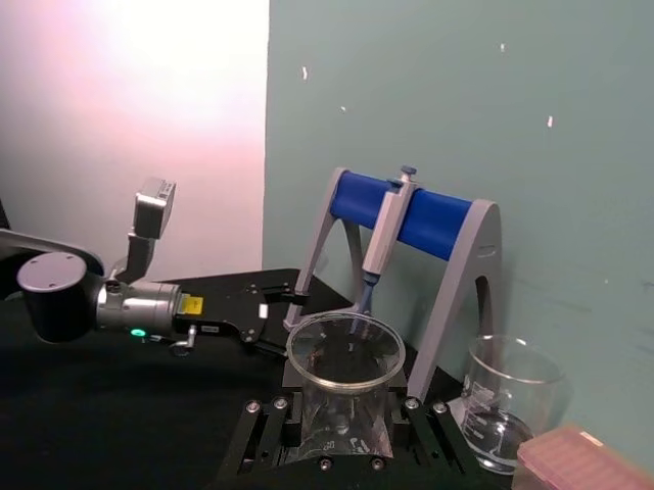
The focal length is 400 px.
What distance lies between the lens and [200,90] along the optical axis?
1006 mm

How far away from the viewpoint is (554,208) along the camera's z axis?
0.437 m

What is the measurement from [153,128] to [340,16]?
0.527 meters

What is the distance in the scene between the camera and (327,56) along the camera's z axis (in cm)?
81.4

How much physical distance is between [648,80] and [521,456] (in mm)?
365

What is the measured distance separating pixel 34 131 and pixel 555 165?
1.019m

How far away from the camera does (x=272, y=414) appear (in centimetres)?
14.3

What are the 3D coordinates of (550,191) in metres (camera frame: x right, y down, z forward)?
(0.249, -0.060, 0.440)

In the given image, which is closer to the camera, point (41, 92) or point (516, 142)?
point (516, 142)

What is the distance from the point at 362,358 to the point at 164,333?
31.4cm

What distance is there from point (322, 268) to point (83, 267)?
559 millimetres

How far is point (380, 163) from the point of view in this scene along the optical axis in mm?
695

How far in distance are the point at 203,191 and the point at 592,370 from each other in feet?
3.110

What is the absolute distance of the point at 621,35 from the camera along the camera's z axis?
1.213ft

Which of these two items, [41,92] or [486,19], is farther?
[41,92]

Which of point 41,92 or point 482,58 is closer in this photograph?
point 482,58

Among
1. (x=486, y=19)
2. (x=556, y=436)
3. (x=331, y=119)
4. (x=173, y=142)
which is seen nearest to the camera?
(x=556, y=436)

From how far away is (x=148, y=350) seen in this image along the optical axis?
581mm

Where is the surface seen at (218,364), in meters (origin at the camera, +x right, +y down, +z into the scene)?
(-0.149, 0.167, 0.561)

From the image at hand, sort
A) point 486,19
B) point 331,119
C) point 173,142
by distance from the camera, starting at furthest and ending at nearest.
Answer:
point 173,142 > point 331,119 > point 486,19

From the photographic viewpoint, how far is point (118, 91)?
3.063 feet

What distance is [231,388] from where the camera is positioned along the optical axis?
1.685 ft

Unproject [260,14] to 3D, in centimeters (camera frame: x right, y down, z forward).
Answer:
(-16.2, -58.1, 100.5)
